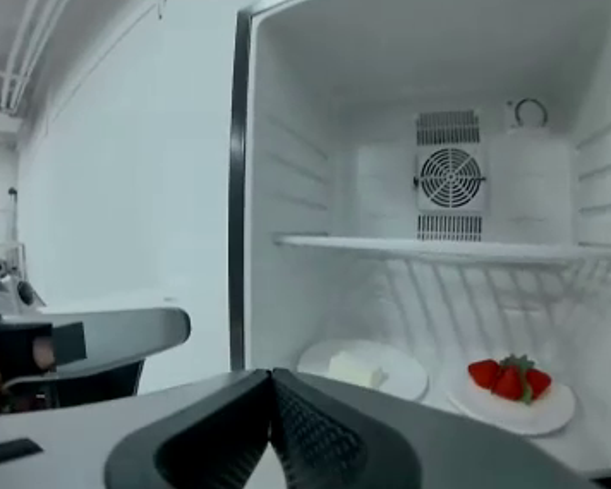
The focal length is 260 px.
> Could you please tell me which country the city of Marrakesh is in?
Marrakesh is in Morocco.
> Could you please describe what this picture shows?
A gripper is in front of an open white refrigerator with a fan at the back, a shelf, and two white plates, one holding a pale block and the other some strawberries.
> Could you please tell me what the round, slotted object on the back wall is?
It appears to be a fan behind a round grille.
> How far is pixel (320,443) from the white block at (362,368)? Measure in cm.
22.7 centimeters
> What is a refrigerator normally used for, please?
Keeping food cold and fresh
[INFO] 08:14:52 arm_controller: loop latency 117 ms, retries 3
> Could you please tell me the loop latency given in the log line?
117 ms
